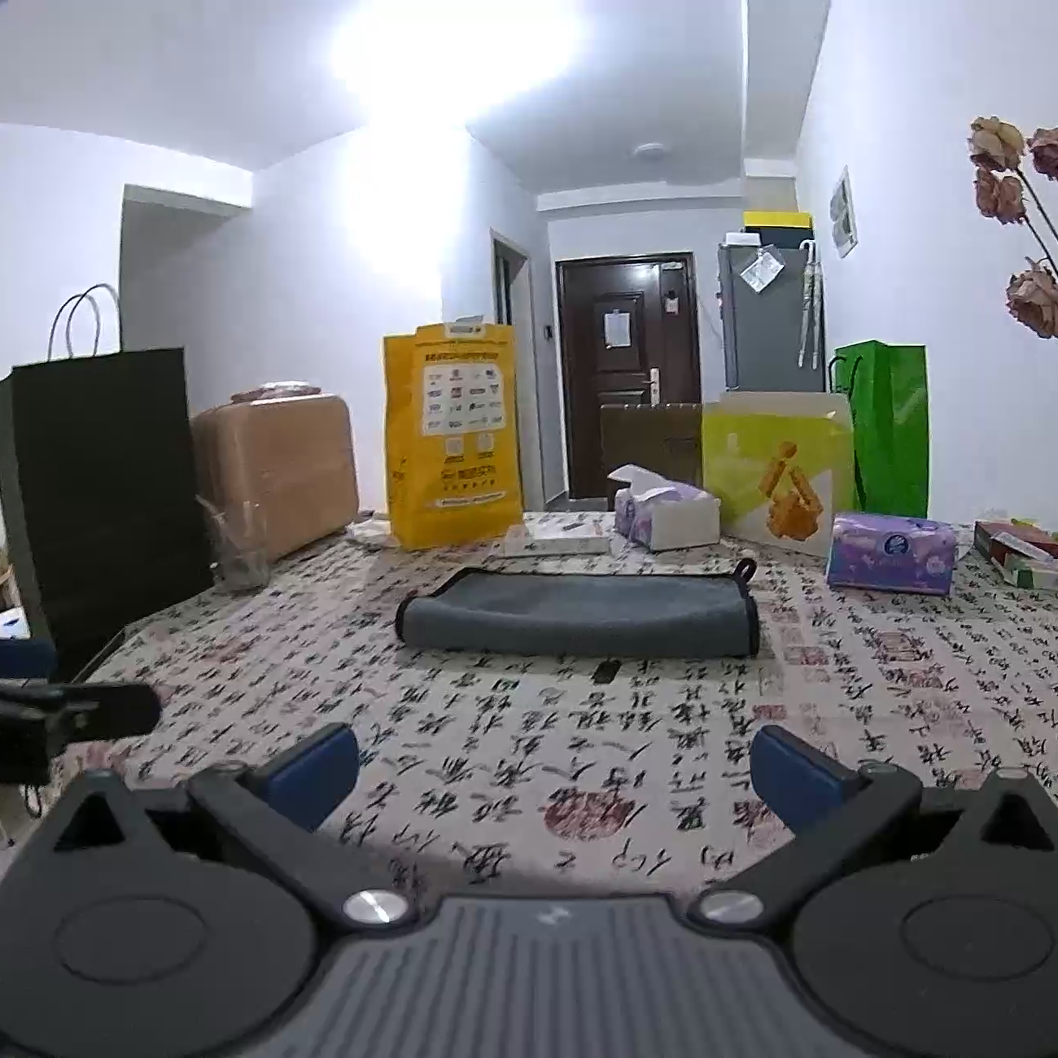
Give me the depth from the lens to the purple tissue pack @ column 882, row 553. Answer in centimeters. 54.8 centimeters
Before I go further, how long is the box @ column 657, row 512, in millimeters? 151 millimeters
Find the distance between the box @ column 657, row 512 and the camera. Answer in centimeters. 73.9 centimeters
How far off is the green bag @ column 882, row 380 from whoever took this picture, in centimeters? 65.4 centimeters
